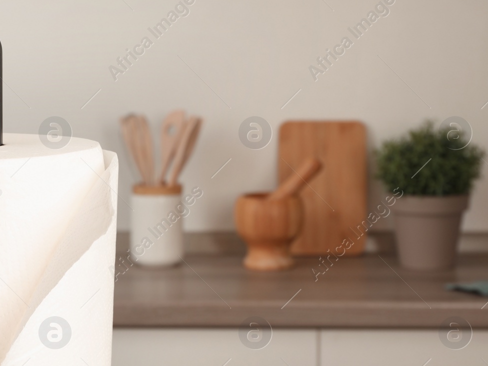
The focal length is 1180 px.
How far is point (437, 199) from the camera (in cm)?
228.3
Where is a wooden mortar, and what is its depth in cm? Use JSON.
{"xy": [268, 229], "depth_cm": 230.8}
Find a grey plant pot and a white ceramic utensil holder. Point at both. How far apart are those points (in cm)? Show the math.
Grey plant pot: pixel (428, 230), depth ≈ 230.6 cm
White ceramic utensil holder: pixel (156, 225), depth ≈ 234.5 cm
Gap in the image plane ≈ 53.3 cm
Depth gap = 234.5 − 230.6 = 3.9 cm
Straight-line distance = √(gap in the image plane² + depth gap²) = √(53.3² + 3.9²) = 53.4 cm
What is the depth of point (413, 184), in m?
2.316
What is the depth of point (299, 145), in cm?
245.2
